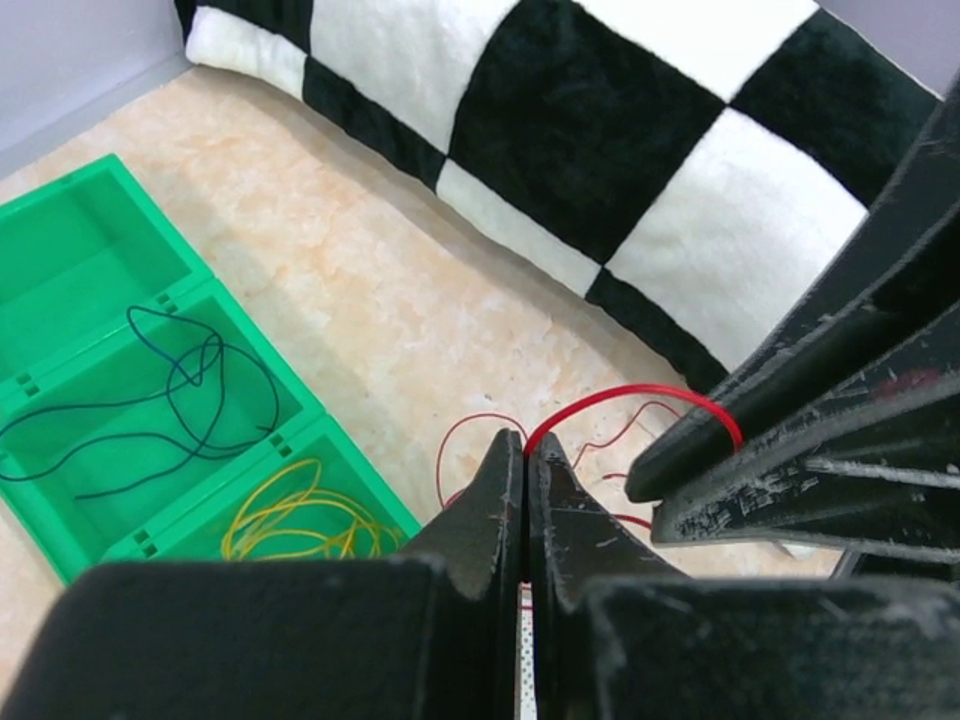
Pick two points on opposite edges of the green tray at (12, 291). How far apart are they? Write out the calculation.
Real span: about 18.1 cm
Edge pixels: (12, 507), (248, 317)
Span in the image = sqrt((248 - 12)^2 + (507 - 317)^2) = 303 px
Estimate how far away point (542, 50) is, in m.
0.43
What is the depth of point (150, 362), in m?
0.43
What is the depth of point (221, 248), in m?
0.52
